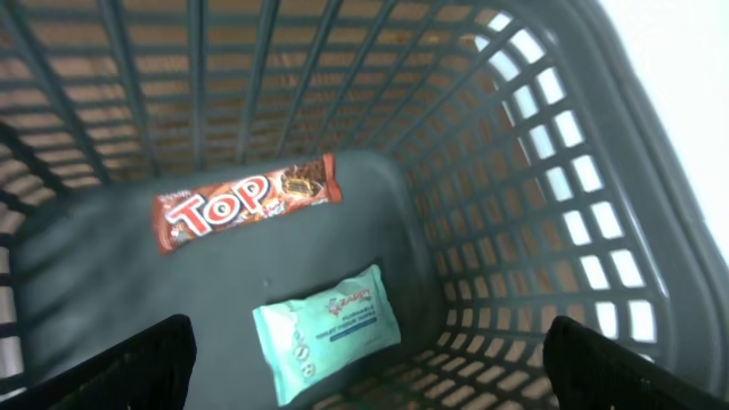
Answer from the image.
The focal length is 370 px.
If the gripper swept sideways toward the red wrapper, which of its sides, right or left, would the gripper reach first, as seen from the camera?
Right.
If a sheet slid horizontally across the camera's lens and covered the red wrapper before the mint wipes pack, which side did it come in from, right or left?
Left.
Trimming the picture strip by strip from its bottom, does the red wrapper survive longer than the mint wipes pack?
Yes.
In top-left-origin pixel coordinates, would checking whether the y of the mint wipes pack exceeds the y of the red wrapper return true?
Yes.
